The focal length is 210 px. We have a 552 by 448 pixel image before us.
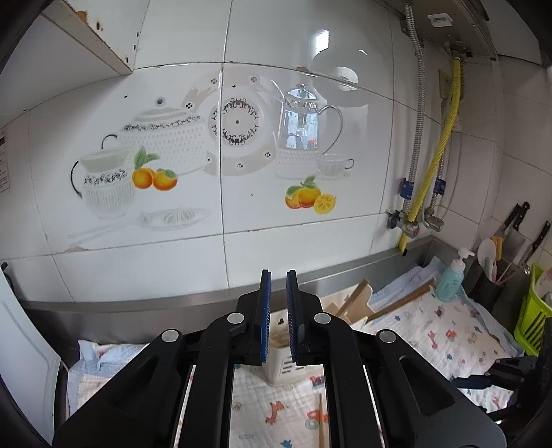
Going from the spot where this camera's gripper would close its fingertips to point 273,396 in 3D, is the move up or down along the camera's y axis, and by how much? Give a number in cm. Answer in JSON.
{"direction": "down", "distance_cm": 25.2}

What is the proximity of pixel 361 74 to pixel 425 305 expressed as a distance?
570 mm

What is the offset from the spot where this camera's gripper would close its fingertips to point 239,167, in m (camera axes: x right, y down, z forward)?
(-0.054, -0.112, 0.155)

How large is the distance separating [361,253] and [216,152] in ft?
1.227

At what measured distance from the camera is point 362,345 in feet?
0.221

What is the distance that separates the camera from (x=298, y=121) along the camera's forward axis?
0.289 metres

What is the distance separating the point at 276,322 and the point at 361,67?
0.446 metres

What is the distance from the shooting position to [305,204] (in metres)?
0.351

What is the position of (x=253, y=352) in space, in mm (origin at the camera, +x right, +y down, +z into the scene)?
(-9, 46, 65)

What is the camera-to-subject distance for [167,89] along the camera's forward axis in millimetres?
204

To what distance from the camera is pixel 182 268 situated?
312 millimetres

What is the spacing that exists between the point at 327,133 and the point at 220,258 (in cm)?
26.5

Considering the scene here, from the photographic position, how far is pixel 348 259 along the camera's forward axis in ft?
1.487

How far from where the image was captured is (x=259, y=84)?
0.808 feet

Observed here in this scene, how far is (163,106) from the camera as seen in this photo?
211 millimetres

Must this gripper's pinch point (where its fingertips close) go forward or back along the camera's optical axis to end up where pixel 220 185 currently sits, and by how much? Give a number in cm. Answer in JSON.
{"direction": "forward", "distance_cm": 15.5}

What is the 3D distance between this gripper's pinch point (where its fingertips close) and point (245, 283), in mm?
258

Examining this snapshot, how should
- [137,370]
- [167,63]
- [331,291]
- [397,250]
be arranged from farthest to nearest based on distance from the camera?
[397,250] > [331,291] > [167,63] > [137,370]

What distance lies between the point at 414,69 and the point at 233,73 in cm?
42.0

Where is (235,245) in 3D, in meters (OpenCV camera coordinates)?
(-0.068, 0.035, 0.332)

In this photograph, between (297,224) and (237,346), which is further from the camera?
(297,224)

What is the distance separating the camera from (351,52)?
0.868 feet

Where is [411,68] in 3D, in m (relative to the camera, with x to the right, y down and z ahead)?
(0.306, -0.355, 0.318)

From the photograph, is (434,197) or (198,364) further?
(434,197)

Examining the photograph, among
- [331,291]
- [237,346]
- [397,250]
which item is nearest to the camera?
[237,346]

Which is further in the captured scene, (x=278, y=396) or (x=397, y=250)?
(x=397, y=250)

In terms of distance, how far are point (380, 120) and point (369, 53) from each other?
0.458ft
